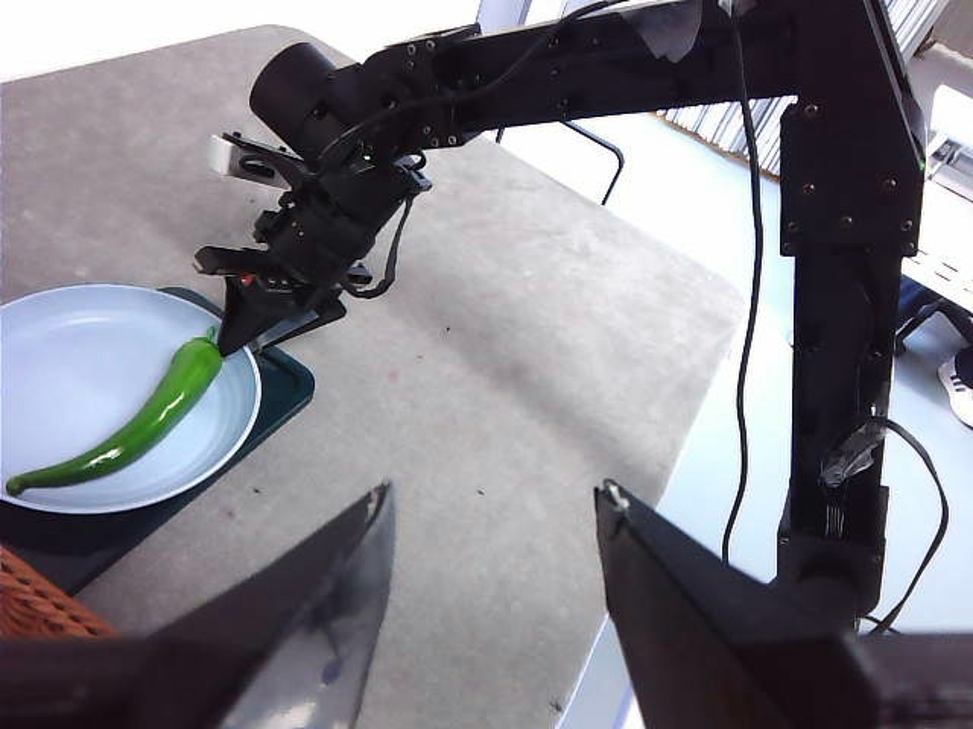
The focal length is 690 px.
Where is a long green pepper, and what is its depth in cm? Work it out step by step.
Location: (139, 427)
Endpoints: (52, 486), (219, 355)
Span in pixels = sqrt((219 - 52)^2 + (486 - 355)^2) = 212 px
Real span: about 14.1 cm
Depth = focal length * real span / span in pixels = 690 * 14.1 / 212 = 45.9 cm
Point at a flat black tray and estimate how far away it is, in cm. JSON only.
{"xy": [282, 388], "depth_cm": 55.3}
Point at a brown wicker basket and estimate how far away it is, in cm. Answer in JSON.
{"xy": [23, 609], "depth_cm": 35.8}
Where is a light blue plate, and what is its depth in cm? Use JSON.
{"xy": [76, 350], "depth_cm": 51.7}
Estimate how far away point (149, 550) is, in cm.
43.8
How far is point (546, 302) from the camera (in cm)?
75.2
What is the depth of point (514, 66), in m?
0.383
